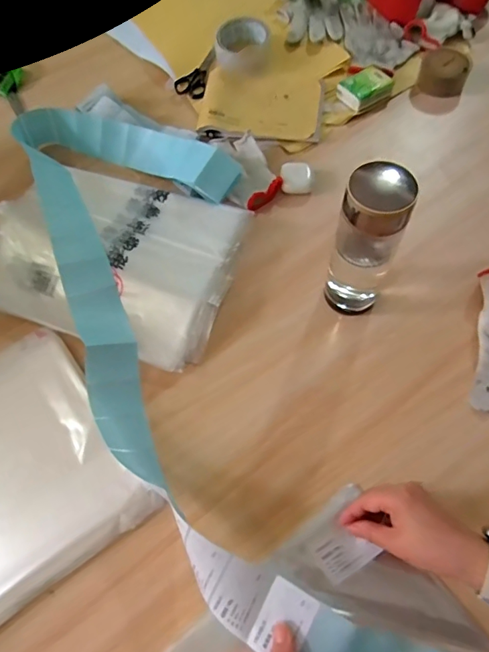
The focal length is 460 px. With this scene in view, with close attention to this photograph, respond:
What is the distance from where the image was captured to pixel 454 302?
571 mm

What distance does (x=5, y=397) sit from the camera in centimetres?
52.2

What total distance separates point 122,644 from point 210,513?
0.140m

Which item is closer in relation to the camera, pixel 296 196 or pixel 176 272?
pixel 176 272

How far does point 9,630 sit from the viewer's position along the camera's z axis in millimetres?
437

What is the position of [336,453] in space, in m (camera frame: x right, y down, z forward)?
(0.099, 0.137, 0.493)

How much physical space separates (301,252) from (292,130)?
0.218m

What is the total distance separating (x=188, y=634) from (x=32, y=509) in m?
0.205

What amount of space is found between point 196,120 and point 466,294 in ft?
1.558

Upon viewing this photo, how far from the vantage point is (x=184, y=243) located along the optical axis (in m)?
0.581

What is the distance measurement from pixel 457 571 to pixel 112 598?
1.049ft

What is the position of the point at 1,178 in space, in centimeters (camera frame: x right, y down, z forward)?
(-36.5, -22.1, 68.0)

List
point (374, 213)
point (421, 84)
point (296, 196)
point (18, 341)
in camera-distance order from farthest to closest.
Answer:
point (421, 84) > point (296, 196) > point (18, 341) > point (374, 213)

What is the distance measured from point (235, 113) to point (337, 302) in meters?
0.364

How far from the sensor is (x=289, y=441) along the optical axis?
49.7 cm

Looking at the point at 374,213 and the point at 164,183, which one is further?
the point at 164,183

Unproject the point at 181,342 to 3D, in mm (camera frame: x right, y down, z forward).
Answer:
(-74, 19, 536)

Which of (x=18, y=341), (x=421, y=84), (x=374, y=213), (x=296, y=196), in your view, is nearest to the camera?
(x=374, y=213)

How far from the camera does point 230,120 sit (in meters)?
0.698

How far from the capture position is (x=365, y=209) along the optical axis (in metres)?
0.410

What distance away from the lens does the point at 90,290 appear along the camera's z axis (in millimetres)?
547

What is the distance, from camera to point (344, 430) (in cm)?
50.8

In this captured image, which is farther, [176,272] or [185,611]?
[176,272]
